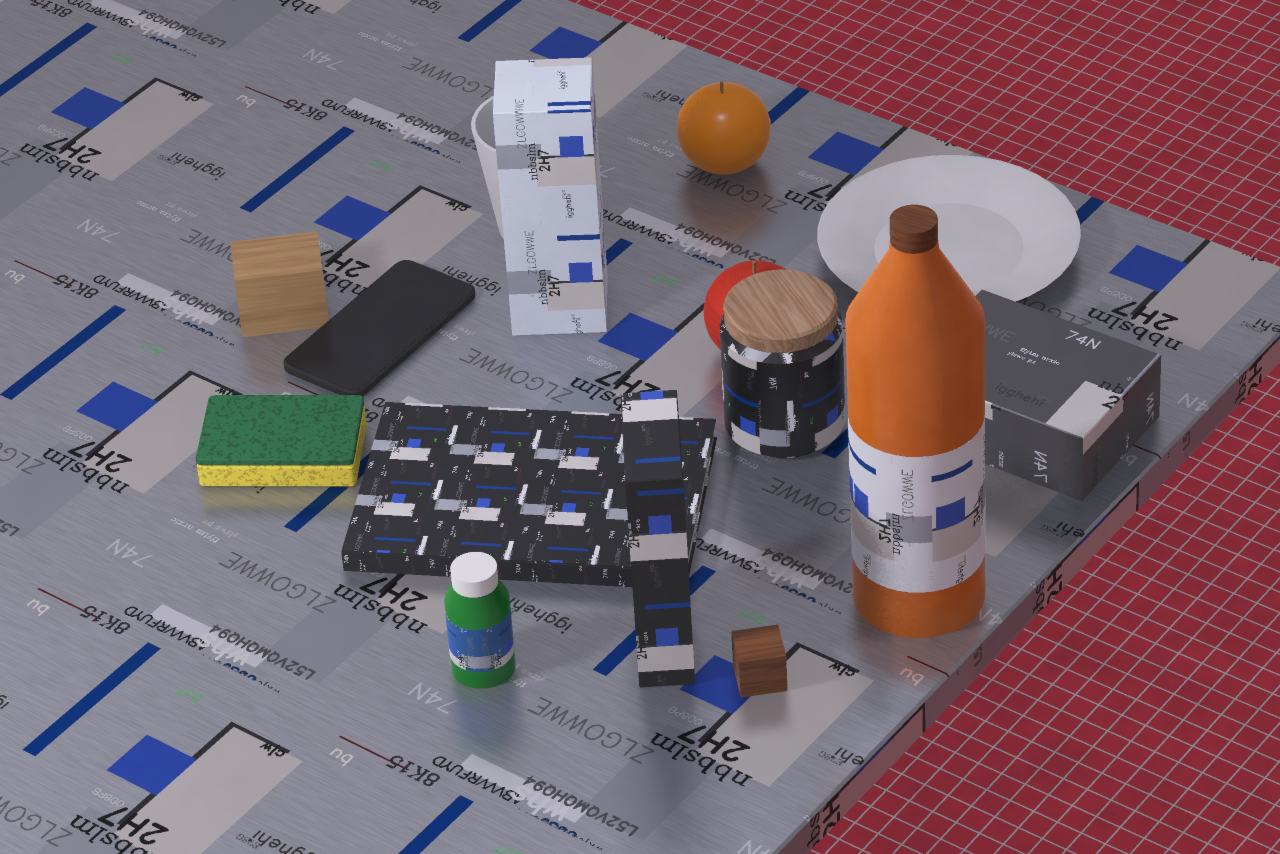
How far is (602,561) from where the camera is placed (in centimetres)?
297.1

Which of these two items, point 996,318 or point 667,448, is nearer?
point 667,448

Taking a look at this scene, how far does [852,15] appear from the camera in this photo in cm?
506.4

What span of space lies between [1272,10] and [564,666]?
2332 mm

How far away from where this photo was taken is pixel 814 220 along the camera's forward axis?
129.20 inches

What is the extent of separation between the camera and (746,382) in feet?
9.947

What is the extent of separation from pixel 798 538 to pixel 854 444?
6.64 inches

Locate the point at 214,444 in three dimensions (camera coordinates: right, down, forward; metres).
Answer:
(-0.294, 0.012, 3.074)

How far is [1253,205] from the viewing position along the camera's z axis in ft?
15.578

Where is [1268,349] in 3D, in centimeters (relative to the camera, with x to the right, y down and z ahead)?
(44.5, -5.5, 314.4)

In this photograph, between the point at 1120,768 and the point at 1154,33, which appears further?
the point at 1154,33

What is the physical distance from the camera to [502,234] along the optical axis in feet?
10.758

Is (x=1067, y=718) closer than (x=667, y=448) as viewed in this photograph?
No

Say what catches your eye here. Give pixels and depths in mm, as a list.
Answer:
- bottle (916, 437): 2814 mm

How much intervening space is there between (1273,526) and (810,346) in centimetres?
143.2

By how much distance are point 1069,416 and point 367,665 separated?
0.503 m

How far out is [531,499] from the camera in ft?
9.921

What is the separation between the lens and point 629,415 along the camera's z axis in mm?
2837
